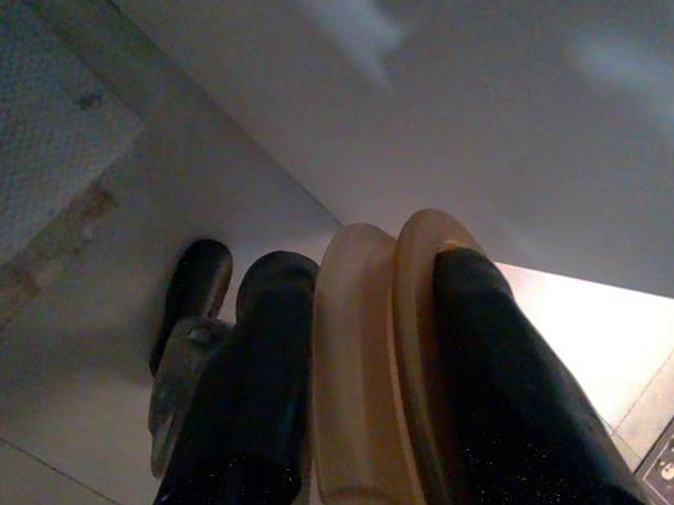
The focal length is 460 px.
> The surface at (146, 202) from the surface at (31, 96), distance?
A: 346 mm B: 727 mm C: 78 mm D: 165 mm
D
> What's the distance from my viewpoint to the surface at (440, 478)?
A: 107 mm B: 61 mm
B
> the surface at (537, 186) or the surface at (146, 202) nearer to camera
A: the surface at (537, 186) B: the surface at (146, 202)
A
